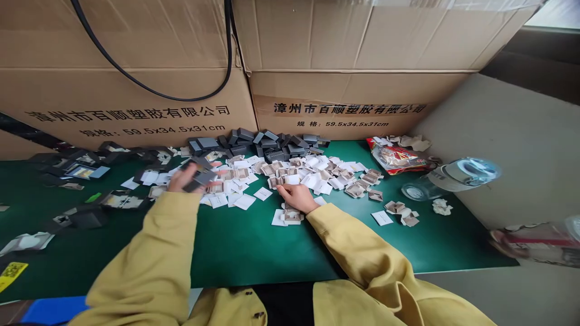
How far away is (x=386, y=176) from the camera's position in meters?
0.47

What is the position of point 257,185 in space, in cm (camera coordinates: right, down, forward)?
(-9.7, 8.9, 44.0)

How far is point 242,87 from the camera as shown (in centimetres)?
36.4

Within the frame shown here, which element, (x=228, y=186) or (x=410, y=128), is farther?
(x=410, y=128)

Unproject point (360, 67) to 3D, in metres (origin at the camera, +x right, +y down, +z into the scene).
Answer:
(0.163, -0.292, 0.332)

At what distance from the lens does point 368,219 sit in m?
0.38

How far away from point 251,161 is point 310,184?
8.64 inches

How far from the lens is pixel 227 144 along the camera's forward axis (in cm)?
49.5

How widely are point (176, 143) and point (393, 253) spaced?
2.346 ft

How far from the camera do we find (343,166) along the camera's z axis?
0.49 metres

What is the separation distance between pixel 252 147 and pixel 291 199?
1.003 ft

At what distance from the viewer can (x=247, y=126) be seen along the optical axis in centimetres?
49.1

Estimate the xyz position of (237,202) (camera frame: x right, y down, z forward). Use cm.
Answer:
(-14.3, 14.2, 39.6)

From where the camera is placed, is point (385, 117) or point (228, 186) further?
point (385, 117)

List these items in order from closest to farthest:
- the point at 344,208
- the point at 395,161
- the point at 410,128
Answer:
1. the point at 344,208
2. the point at 395,161
3. the point at 410,128

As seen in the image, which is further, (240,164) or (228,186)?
(240,164)

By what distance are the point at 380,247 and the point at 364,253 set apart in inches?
1.61

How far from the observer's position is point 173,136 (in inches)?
18.71

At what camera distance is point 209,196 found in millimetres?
396

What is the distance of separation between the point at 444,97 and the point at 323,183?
505 mm

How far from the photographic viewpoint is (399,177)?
1.559 ft

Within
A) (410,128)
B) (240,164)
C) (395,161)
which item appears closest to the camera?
(240,164)

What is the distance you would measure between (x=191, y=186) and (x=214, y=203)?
14.6 centimetres
